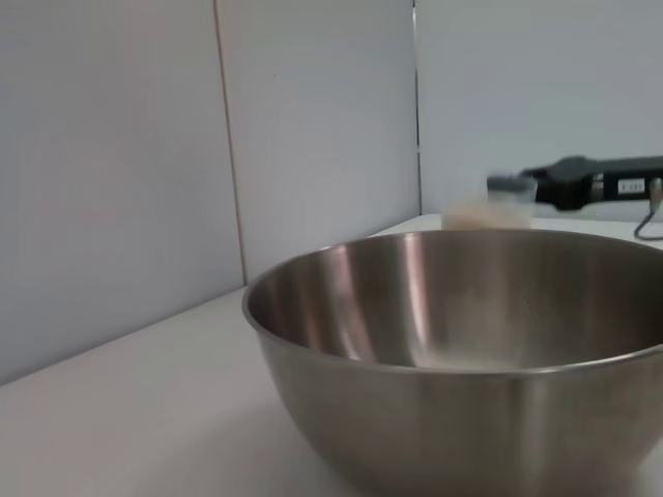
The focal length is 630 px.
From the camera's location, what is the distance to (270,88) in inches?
25.70

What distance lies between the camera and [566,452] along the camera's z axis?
22.4 centimetres

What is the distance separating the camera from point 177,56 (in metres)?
0.553

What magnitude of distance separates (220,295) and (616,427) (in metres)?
0.443

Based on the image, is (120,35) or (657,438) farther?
(120,35)

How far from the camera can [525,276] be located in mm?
380

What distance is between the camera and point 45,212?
18.53 inches

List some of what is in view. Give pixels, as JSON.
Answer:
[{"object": "cup", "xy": [488, 209]}]

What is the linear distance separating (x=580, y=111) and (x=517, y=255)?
471mm

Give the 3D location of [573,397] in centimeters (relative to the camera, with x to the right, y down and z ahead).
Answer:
(8.3, 4.9, 21.4)

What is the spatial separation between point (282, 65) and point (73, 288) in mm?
319

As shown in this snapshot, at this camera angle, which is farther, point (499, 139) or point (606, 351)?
point (499, 139)

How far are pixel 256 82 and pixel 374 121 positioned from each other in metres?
0.226

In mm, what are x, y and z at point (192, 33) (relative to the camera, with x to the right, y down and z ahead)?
(-118, -194, 565)

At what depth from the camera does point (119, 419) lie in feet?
1.264

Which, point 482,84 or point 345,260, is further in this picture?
point 482,84

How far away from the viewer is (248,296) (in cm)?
31.3

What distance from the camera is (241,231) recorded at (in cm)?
63.5
